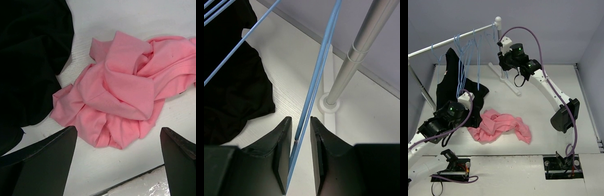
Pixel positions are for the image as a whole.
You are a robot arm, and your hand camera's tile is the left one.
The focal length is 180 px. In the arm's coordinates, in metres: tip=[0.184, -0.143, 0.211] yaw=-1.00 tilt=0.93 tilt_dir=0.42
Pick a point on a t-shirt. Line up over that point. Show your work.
T-shirt: pixel (18, 67)
Spot straight below the gripper: (102, 123)
Gap right in the image: about -0.139 m
Gap up in the image: about 0.091 m
Image right, in the arm's axes = (cos(yaw), sin(yaw)) = (cos(-1.00), sin(-1.00)) = (0.540, -0.841)
Image up, in the arm's axes = (-sin(yaw), cos(yaw)) = (0.841, 0.540)
Move = gap right * image right + gap up * image up = -0.139 * (0.540, -0.841) + 0.091 * (0.841, 0.540) = (0.001, 0.166) m
New position = tip + move = (0.184, -0.143) + (0.001, 0.166) = (0.185, 0.023) m
Length of the move = sqrt(0.001^2 + 0.166^2) = 0.166 m
Lined up already (within 0.02 m)? 0.166 >= 0.02, so no
